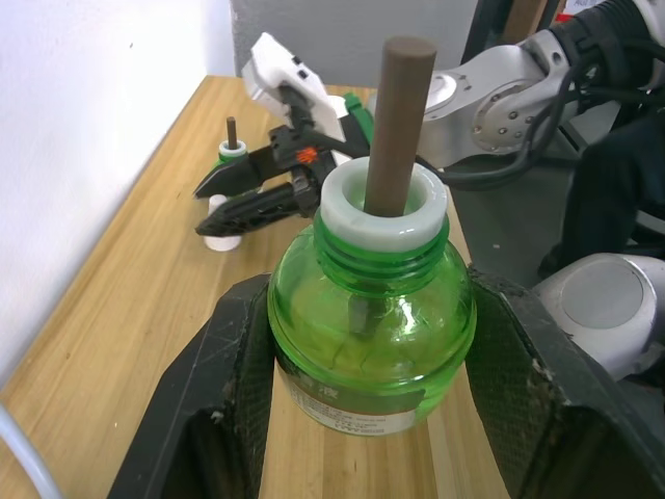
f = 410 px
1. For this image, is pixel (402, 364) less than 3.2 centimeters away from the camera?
no
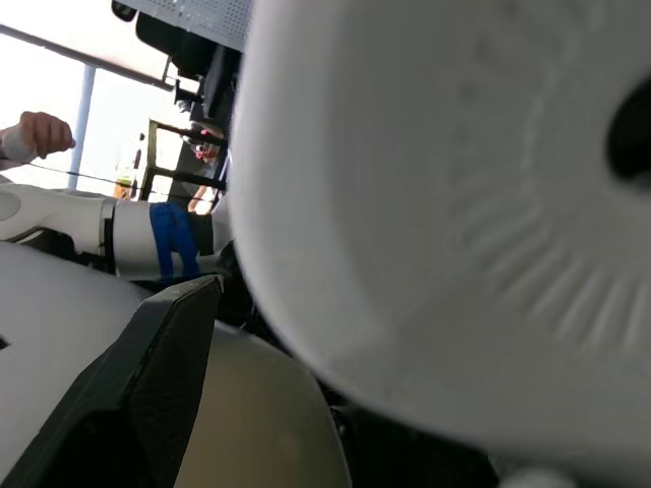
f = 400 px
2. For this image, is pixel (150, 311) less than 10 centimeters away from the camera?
yes
